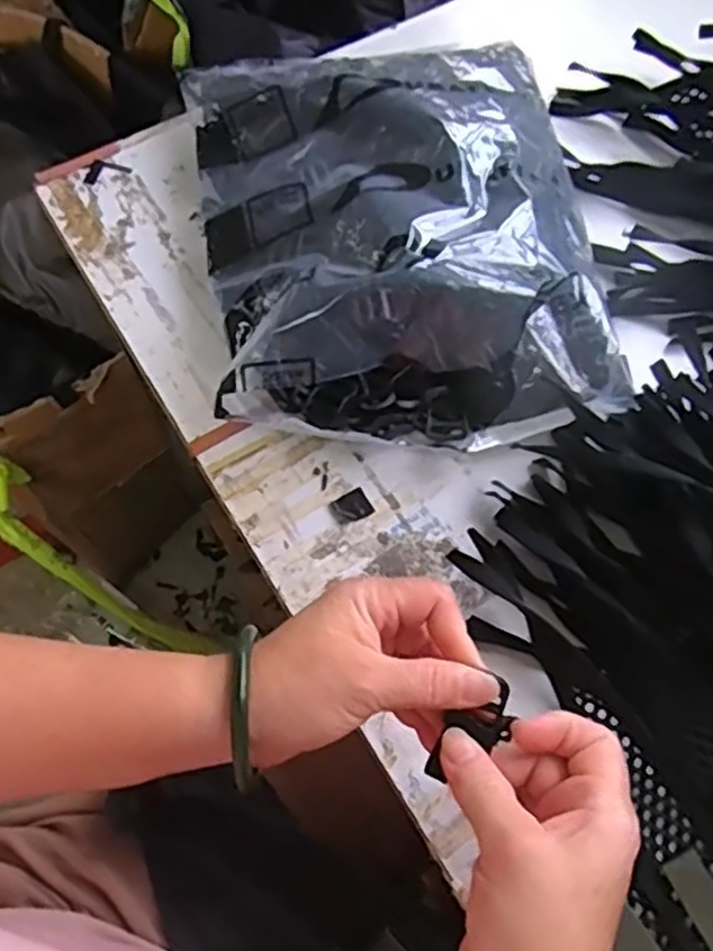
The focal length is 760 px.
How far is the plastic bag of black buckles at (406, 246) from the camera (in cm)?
52.0
